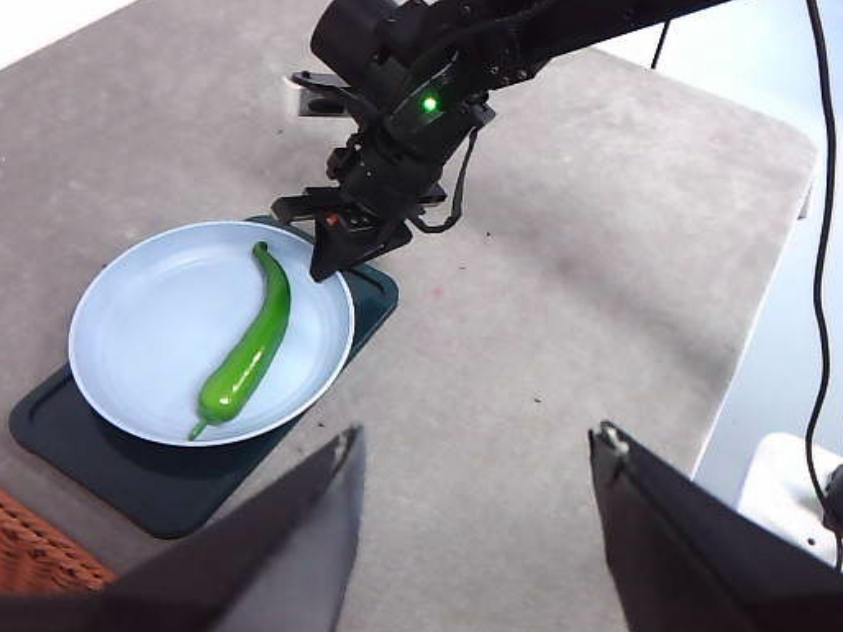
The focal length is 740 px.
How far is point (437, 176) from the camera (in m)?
0.52
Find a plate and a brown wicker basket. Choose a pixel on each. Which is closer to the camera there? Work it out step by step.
Plate: pixel (164, 312), depth ~ 59.7 cm
Brown wicker basket: pixel (0, 547), depth ~ 41.9 cm
Comparison: 41.9 < 59.7
Closer to the camera: brown wicker basket
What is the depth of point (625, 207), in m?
0.75
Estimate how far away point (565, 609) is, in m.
0.48
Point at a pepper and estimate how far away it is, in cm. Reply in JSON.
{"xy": [227, 391], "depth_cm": 53.7}
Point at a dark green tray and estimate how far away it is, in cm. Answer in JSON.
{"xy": [164, 486], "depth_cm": 50.2}
